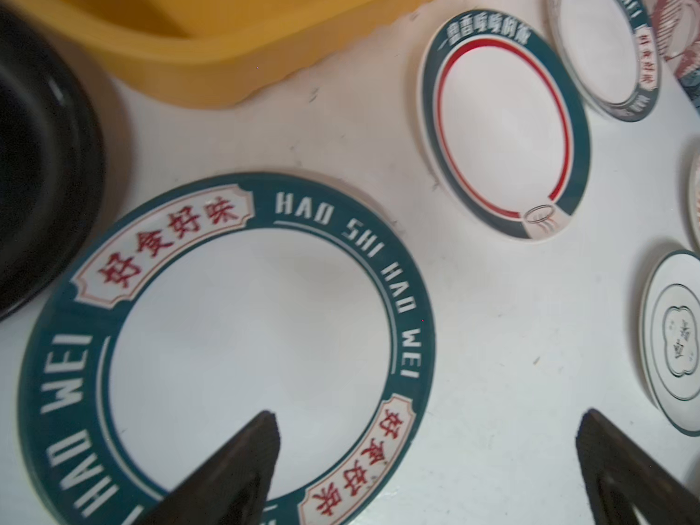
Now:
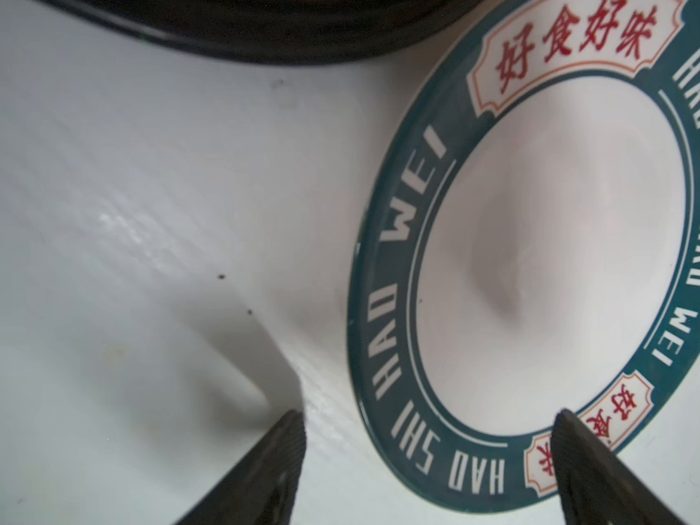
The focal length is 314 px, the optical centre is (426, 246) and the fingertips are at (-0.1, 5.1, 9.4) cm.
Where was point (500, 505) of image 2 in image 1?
out of view
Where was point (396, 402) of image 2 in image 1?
[115, 512]
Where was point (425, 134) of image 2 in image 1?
[56, 340]
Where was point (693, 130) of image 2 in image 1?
[323, 226]
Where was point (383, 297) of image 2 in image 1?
[69, 444]
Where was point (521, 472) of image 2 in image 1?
[296, 524]
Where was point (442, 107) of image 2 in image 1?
[62, 322]
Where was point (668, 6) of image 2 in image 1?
[228, 192]
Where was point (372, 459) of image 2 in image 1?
out of view
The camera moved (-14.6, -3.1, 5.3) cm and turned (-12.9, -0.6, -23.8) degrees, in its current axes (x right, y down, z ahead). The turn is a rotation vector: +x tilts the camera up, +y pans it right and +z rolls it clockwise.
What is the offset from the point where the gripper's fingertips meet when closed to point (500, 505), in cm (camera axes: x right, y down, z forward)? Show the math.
In image 1: out of view, so can't triangulate
Depth by eye ~ 12.4 cm
Right of the camera ~ 3.0 cm
Down from the camera ~ 9.6 cm
From the fingertips = (right, down, depth) - fingertips = (3.0, 9.6, 12.4) - (-0.1, 5.1, 9.4) = (3.1, 4.5, 3.0) cm
Between the fingers? no
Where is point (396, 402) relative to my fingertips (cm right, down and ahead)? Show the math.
In image 1: (115, 512)
Lens distortion: small
Without the rotation = (115, 512) rotated by (12.9, 0.6, 23.8) degrees = (94, 286)
Shift in x = 94 - 396 = -302 px
Pixels from centre = 94 - 426 = -332 px
Depth = (focal length * move right - pixels from centre * move ahead) / shift = (314 * (-14.6) - (-332) * 5.3) / (-302) = (-4584.4 - (-1759.6)) / (-302) = -2824.8 / (-302) = 9.4 cm
Right of the camera ~ -0.9 cm
Down from the camera ~ 4.3 cm
From the fingertips = (right, down, depth) - fingertips = (-0.9, 4.3, 9.4) - (-0.1, 5.1, 9.4) = (-0.8, -0.8, 0.0) cm
Between the fingers? yes
